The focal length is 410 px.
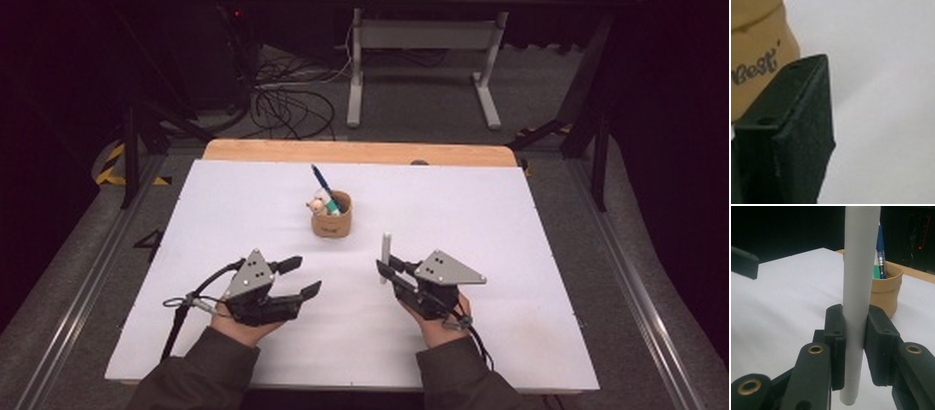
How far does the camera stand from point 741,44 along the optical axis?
223mm

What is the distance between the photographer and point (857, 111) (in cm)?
24.9

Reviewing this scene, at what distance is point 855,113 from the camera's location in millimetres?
248

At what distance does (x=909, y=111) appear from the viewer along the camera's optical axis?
243 mm

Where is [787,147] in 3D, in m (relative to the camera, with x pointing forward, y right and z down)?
(0.084, -0.008, 0.009)

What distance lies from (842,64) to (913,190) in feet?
0.37

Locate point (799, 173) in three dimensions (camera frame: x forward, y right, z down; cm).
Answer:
(8.9, -0.7, 1.5)

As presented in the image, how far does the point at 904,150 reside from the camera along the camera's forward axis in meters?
0.22

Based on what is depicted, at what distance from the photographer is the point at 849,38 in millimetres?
306

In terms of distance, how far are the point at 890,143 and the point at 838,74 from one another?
0.07 m

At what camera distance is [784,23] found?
0.24 metres

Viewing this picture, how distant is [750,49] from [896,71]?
9.6 cm

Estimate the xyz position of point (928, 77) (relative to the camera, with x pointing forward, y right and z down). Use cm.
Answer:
(26.3, 6.3, -1.6)

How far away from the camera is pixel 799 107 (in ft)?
0.30

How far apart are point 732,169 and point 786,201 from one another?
0.044 ft

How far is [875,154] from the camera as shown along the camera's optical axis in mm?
222
